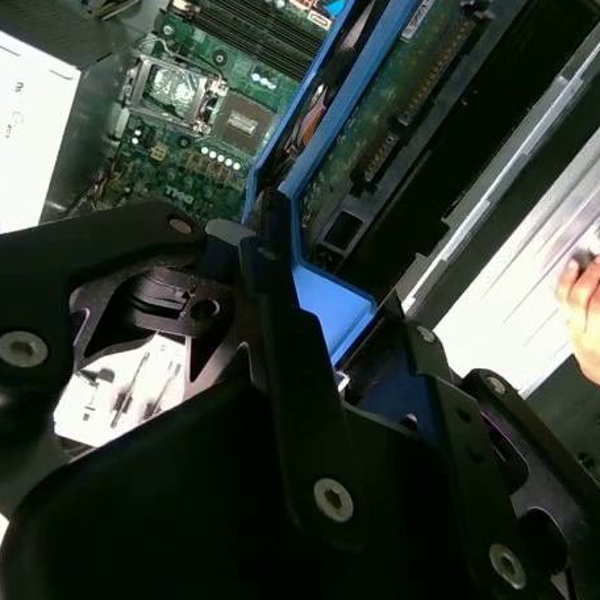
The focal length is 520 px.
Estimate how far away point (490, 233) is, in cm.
30.7
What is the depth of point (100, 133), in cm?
39.2
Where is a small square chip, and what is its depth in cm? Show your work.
Position in the image: (244, 120)
Edges: (232, 143), (253, 101)
Span in pixels = sqrt((253 - 232)**2 + (143 - 101)**2) = 47 px
Actual span ~ 3.9 cm
Distance = focal length * actual span / span in pixels = 520 * 3.9 / 47 = 43.1 cm
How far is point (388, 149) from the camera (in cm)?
12.6
